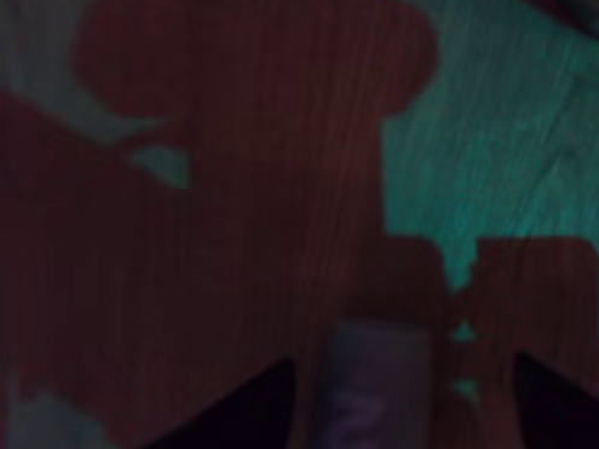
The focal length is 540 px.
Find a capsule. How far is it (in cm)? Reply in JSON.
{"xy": [368, 422], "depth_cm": 12.9}
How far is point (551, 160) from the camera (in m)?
0.14
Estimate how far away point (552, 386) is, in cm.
10.7
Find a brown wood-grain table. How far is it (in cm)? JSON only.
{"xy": [594, 188], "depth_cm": 13.7}
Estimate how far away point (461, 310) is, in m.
0.14
